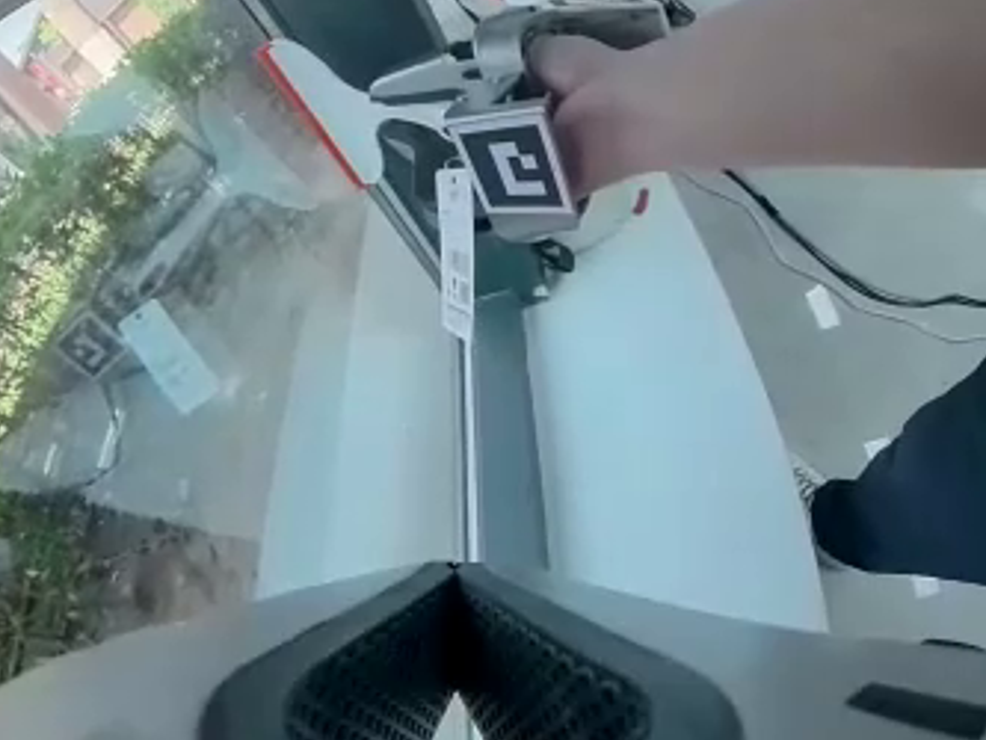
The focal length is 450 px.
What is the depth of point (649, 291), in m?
0.614
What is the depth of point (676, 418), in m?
0.514
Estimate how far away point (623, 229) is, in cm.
68.7
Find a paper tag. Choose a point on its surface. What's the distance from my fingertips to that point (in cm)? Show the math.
Where the fingertips would meet: at (476, 552), depth ≈ 11.0 cm
Paper tag: at (451, 185), depth ≈ 24.4 cm
Ahead = object depth − fingertip depth = 24.4 − 11.0 = 13.4 cm
Right of the fingertips ≈ -0.5 cm
Down from the fingertips ≈ -14.6 cm
Total distance = √(ahead² + right² + down²) = √(13.4² + (-0.5)² + (-14.6)²) = 19.8 cm
